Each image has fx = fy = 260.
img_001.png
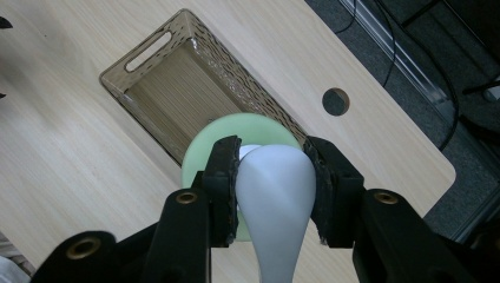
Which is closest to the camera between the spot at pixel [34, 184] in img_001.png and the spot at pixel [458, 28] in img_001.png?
The spot at pixel [34, 184] in img_001.png.
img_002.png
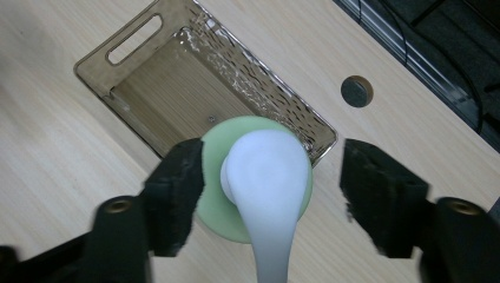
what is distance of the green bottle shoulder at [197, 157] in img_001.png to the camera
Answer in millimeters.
162 mm.
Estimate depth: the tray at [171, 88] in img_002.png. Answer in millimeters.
356 mm.
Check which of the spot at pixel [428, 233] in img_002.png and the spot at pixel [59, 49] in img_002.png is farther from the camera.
The spot at pixel [59, 49] in img_002.png.
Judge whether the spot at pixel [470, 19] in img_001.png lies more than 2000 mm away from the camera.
No.
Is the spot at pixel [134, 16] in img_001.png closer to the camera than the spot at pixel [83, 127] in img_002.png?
No.
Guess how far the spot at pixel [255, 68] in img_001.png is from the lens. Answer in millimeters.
432 mm.
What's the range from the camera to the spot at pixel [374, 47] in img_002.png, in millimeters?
389 mm.
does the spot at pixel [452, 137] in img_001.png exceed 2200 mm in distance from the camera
No.
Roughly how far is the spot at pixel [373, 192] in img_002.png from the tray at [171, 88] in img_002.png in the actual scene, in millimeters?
326 mm.
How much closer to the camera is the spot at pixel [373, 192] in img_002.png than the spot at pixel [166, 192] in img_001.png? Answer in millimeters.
320 mm.
